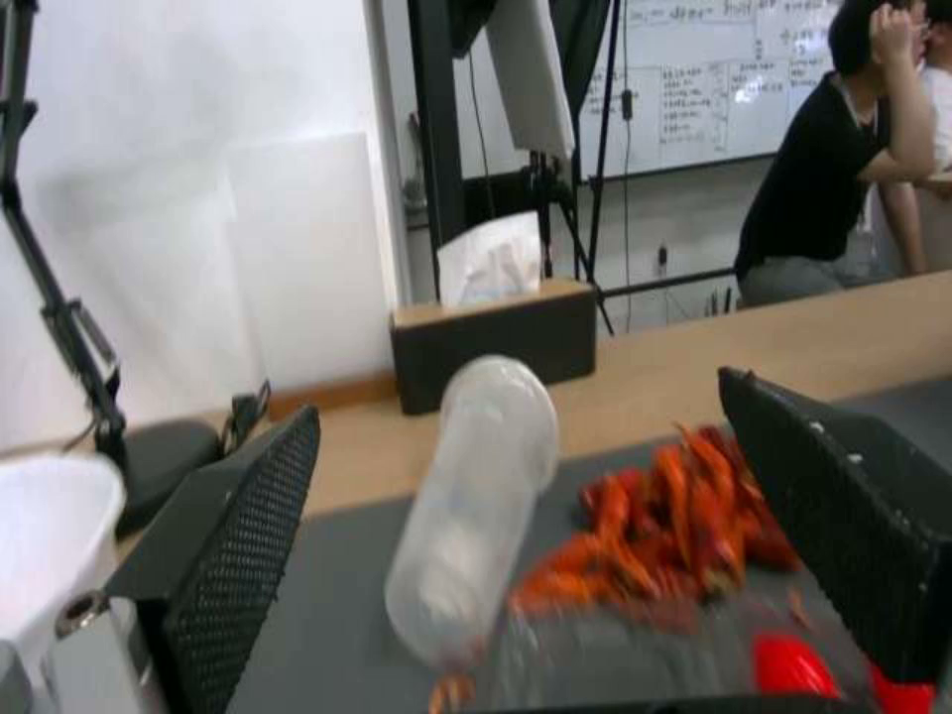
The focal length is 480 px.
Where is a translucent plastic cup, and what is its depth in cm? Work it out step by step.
Location: (477, 506)
Edge pixels: (416, 495), (527, 531)
Size in pixels = √((527 - 416)² + (531 - 495)²) = 117 px
Real size ≈ 7.5 cm
Depth = focal length × real size / size in pixels = 480 × 7.5 / 117 = 30.8 cm
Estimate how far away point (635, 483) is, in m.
0.312
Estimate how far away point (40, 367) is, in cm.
57.4
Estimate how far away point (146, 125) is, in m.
0.534
